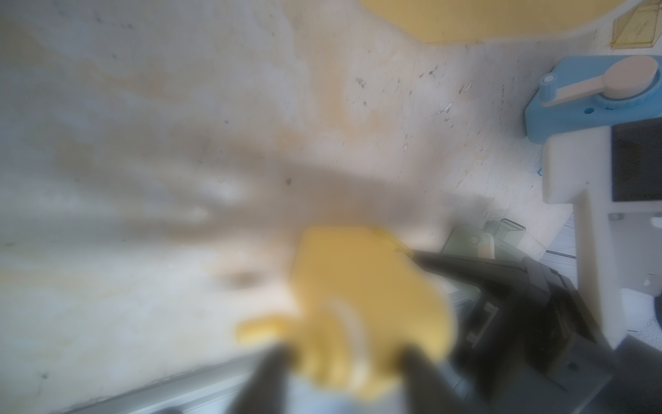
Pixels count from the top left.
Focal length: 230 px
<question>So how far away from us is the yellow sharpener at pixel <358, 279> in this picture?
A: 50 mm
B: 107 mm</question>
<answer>B</answer>
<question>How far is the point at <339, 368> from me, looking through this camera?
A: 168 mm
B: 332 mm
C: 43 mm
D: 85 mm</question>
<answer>D</answer>
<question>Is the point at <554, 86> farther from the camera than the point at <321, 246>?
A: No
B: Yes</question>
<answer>B</answer>
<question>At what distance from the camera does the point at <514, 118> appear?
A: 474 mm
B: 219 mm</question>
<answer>B</answer>
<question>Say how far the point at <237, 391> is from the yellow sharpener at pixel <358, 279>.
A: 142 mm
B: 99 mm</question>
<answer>A</answer>
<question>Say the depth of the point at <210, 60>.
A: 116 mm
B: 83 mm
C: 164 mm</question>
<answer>B</answer>
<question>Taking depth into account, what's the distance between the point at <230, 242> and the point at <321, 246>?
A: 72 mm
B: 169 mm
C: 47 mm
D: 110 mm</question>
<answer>C</answer>
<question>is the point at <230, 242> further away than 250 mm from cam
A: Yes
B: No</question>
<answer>B</answer>
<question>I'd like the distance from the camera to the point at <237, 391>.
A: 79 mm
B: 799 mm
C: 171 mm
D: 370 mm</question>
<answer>C</answer>
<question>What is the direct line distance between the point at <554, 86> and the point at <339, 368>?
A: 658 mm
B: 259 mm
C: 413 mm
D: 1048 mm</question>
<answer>B</answer>
